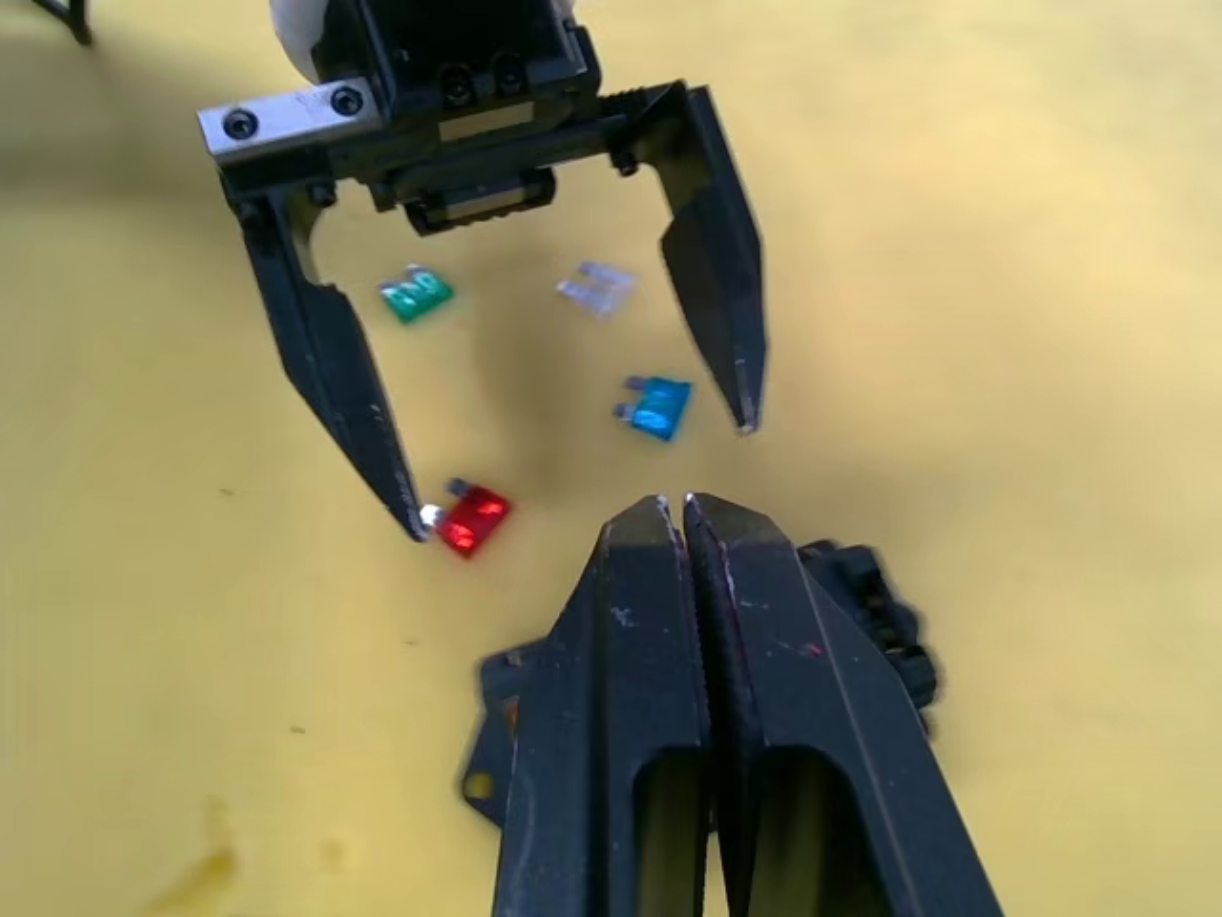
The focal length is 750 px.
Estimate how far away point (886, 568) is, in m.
0.195
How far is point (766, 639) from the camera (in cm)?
6.7
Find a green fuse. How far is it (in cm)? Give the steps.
Pixel: (413, 293)
Opposite edges: (390, 308), (440, 277)
Size in pixels = sqrt((440 - 390)^2 + (308 - 277)^2) = 59 px
Real size: about 1.9 cm
Distance from the camera = focal length * real size / size in pixels = 750 * 1.9 / 59 = 24.2 cm
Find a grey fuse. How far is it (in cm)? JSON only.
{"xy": [594, 289], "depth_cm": 23.6}
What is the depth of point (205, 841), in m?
0.158
